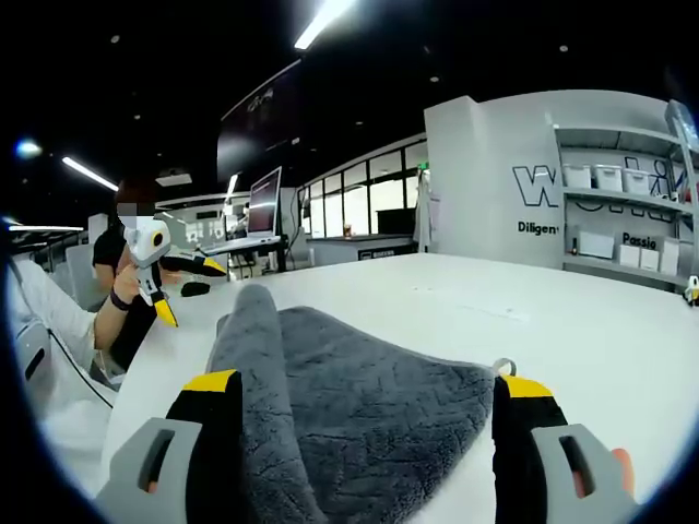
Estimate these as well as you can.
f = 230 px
Need the farther of the surface at (477, 183) and the cloth located at (360, 415) from the camera. Tell me briefly.
Looks like the surface at (477, 183).
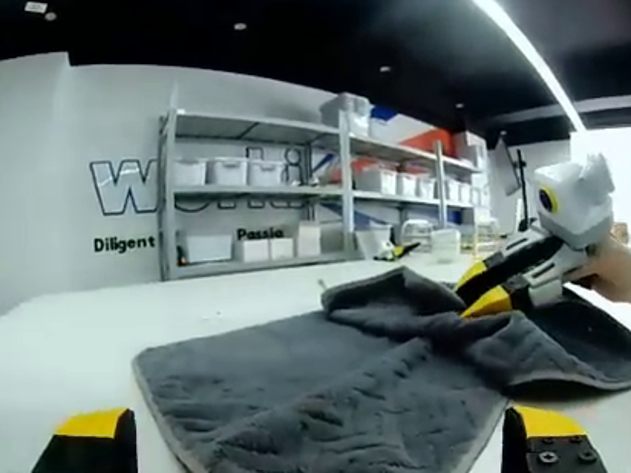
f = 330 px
Need the farther of the surface at (264, 80) and the surface at (493, 123) from the camera. Tell me briefly.
Looks like the surface at (493, 123).
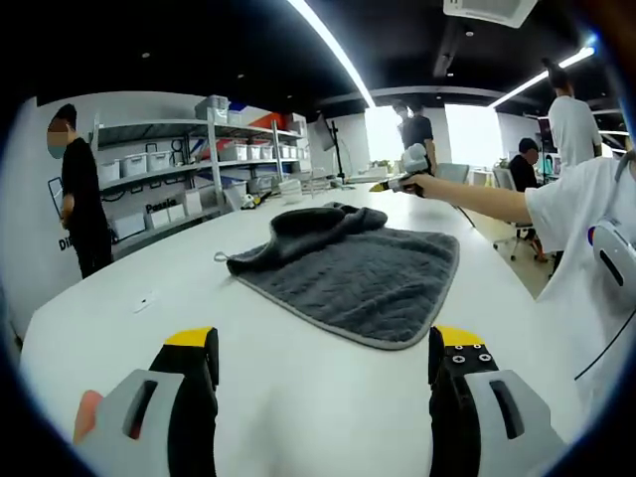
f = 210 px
Need the farther of the white table located at (298, 397) and the dark grey towel located at (348, 270) from the camera. Tell me briefly.
Looks like the dark grey towel.
